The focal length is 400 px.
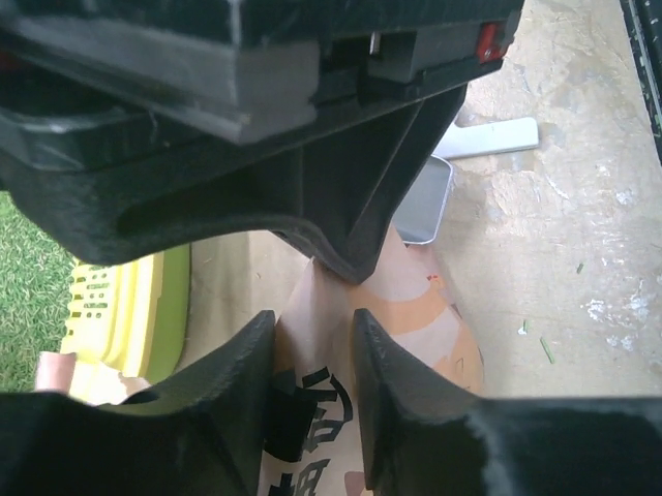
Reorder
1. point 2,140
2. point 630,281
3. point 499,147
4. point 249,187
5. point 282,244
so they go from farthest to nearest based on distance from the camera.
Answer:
point 282,244 > point 499,147 > point 630,281 > point 249,187 > point 2,140

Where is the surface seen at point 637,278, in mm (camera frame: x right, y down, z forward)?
(189, 17, 249)

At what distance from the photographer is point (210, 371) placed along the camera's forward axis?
0.089 meters

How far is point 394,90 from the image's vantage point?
0.230 ft

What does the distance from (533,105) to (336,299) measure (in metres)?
0.242

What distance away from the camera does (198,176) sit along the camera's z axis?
4.8 cm

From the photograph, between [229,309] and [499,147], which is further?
[229,309]

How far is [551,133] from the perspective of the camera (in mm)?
282

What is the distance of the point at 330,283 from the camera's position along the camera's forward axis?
135 mm

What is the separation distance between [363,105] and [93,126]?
1.75 inches

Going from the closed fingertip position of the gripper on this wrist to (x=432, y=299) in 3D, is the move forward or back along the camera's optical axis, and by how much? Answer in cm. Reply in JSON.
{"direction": "forward", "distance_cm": 3.0}

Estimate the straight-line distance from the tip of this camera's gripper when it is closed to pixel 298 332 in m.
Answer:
0.023

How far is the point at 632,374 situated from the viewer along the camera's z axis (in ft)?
0.788

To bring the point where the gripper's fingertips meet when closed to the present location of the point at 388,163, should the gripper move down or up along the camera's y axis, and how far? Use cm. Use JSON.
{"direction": "up", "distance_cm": 4.8}

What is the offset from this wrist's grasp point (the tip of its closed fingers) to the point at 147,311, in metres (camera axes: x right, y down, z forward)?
(-0.115, 0.014, 0.113)

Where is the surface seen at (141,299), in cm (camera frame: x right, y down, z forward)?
(-12.8, 3.1, 26.3)

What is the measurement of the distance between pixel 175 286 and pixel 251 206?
0.923ft

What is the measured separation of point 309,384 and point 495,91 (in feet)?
0.895

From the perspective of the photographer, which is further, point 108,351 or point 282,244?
point 282,244

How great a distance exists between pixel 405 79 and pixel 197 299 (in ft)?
1.039

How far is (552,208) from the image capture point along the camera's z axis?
0.272 meters

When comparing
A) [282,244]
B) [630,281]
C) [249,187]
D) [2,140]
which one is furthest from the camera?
[282,244]

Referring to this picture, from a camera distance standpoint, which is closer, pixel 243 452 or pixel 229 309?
pixel 243 452

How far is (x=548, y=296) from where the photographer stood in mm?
263

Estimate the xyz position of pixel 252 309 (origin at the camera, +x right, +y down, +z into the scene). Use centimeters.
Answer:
(-6.8, 4.7, 32.8)

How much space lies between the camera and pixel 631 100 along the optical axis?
0.270 m

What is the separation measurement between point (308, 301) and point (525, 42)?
0.287 meters
